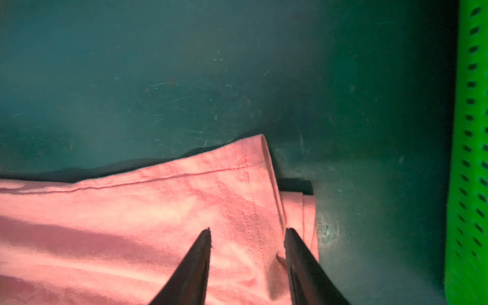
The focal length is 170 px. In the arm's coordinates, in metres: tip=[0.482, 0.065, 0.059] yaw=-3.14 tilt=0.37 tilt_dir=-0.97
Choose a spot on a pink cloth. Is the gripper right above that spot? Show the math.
Pink cloth: pixel (97, 239)
Going straight down, the gripper lands at: (250, 211)
Gap right in the image ≈ -0.148 m
Gap up in the image ≈ -0.046 m
Image right, in the arm's axes = (cos(yaw), sin(yaw)) = (cos(-3.14), sin(-3.14)) = (-1.000, -0.002)
Image up, in the arm's axes = (-sin(yaw), cos(yaw)) = (0.002, -1.000)
Move = gap right × image right + gap up × image up = -0.148 × (-1.000, -0.002) + (-0.046) × (0.002, -1.000) = (0.148, 0.046) m
Goal = tip + move = (0.482, 0.065) + (0.148, 0.046) = (0.630, 0.111) m
Distance to move = √(0.148² + 0.046²) = 0.155 m
Lined up (within 0.02 m)? 0.155 ≥ 0.02, so no
